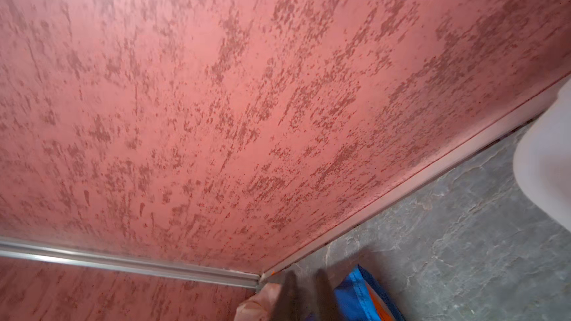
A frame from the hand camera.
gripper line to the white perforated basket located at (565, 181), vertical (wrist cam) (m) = up 0.009
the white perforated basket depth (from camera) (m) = 0.145
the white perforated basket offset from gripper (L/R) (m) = right 0.174
